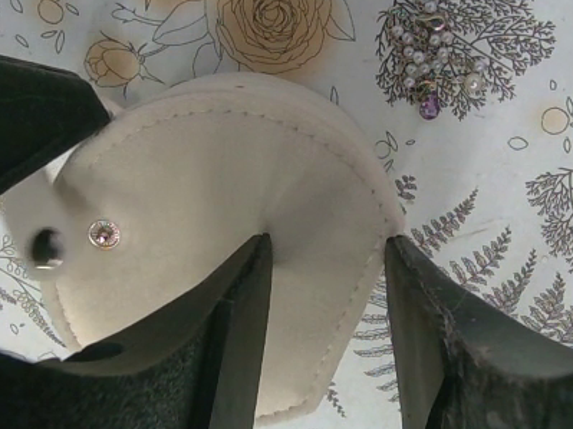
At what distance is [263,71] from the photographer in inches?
7.30

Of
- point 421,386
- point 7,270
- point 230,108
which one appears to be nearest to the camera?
point 421,386

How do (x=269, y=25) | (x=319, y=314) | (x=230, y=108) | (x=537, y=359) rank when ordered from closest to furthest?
(x=537, y=359) → (x=230, y=108) → (x=319, y=314) → (x=269, y=25)

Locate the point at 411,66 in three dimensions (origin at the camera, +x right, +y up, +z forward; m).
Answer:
(0.040, 0.048, 0.176)

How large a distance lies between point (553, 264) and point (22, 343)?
8.10 inches

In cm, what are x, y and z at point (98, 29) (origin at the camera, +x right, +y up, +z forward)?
(-6.3, 6.2, 18.9)

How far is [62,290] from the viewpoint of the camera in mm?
158

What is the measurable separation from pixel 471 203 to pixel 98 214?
11.9 cm

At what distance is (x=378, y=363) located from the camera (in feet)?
0.706

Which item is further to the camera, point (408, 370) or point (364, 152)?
point (364, 152)

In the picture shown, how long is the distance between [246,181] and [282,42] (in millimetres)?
62

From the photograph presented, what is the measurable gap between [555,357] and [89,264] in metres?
0.122

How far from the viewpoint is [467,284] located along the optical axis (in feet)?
0.655

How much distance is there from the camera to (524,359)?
0.068 meters

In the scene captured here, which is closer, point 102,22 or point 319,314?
point 319,314

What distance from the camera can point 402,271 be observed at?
0.119 m

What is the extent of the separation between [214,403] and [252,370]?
1.34 inches

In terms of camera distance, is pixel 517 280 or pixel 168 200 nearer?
pixel 168 200

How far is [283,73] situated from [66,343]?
0.343 feet

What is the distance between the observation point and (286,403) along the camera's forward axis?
17.0 centimetres

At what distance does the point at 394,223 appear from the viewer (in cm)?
14.6

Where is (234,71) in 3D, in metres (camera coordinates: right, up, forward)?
(-0.017, 0.048, 0.187)

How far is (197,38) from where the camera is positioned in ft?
0.608
